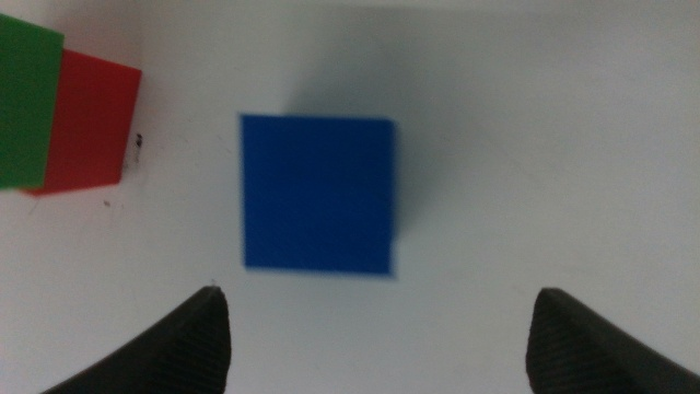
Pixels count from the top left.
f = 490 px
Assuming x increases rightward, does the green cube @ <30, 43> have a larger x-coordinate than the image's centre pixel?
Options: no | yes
no
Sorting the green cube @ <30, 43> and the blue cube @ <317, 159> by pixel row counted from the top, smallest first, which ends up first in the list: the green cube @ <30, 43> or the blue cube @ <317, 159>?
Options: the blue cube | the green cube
the green cube
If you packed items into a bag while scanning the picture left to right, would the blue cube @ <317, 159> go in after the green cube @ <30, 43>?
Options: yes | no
yes
